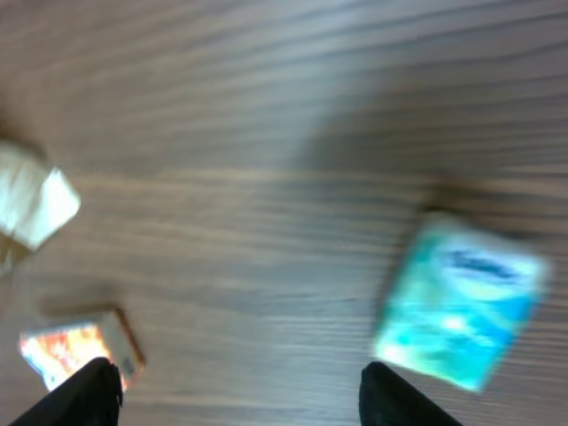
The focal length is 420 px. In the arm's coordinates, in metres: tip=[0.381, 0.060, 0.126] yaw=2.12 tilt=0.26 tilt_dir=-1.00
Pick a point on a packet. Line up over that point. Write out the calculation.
Packet: pixel (471, 286)
Spot straight below the gripper: (316, 192)
Offset right in the image ≈ 0.073 m
Offset up in the image ≈ -0.030 m
Image right, in the arm's axes = (cos(yaw), sin(yaw)) = (cos(2.12), sin(2.12)) = (-0.522, 0.853)
Image up, in the arm's axes = (-sin(yaw), cos(yaw)) = (-0.853, -0.522)
Move = offset right × image right + offset up × image up = 0.073 × (-0.522, 0.853) + (-0.030) × (-0.853, -0.522) = (-0.013, 0.078) m
New position = tip + move = (0.381, 0.060) + (-0.013, 0.078) = (0.368, 0.138) m
Length of the move = √((-0.013)² + 0.078²) = 0.079 m
Lined up to begin with (within 0.02 m)? 0.079 ≥ 0.02, so no
